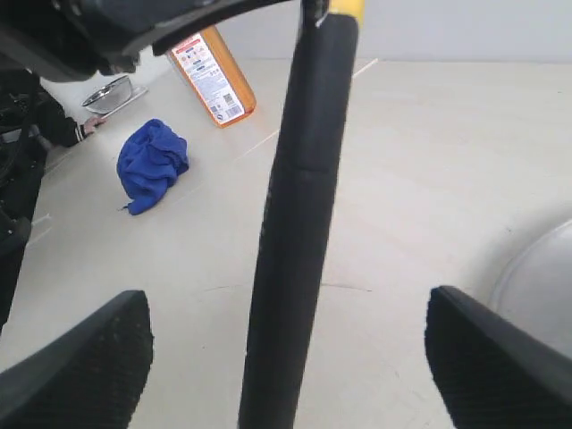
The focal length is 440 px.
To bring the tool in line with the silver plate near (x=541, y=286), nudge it right.
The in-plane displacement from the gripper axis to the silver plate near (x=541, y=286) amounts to 15.7 centimetres to the right and 7.3 centimetres down.
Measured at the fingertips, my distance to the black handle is 2.6 centimetres.
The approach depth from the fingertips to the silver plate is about 13.4 centimetres.
